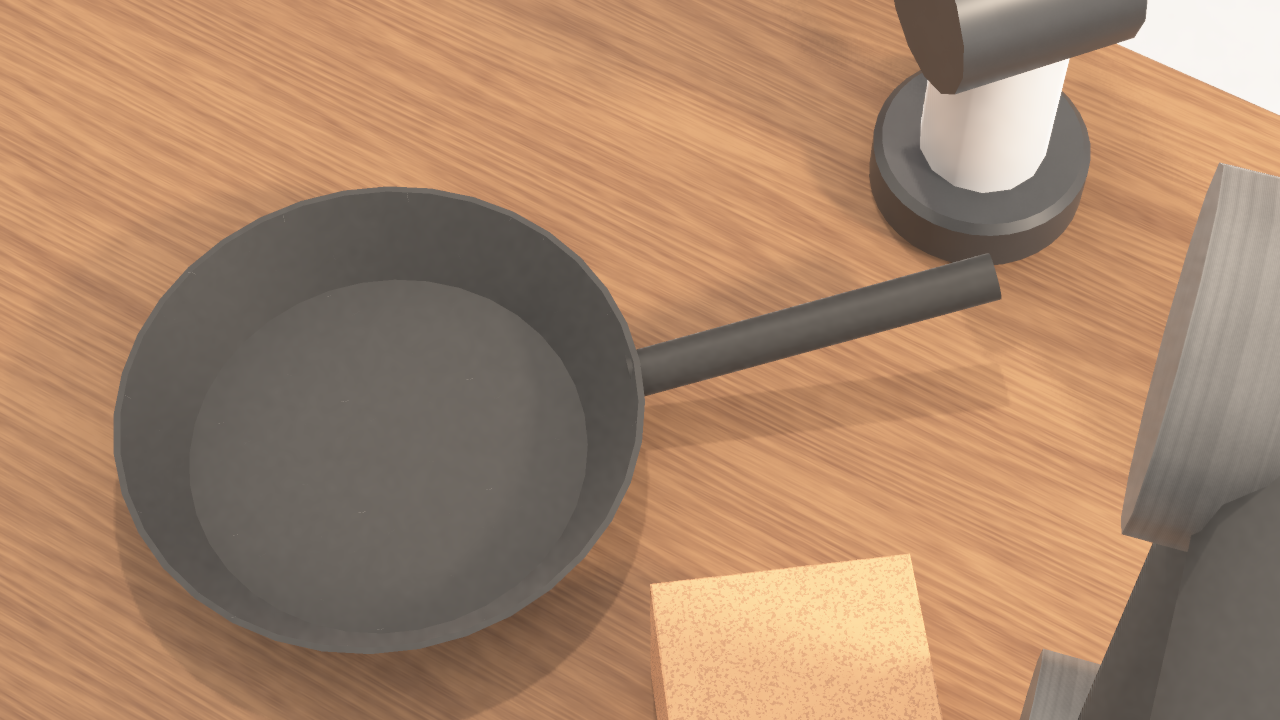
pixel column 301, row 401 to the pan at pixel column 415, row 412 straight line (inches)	2.1
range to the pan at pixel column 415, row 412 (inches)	43.7
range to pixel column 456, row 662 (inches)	41.4
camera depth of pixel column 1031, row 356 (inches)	44.3
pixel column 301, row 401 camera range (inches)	43.8
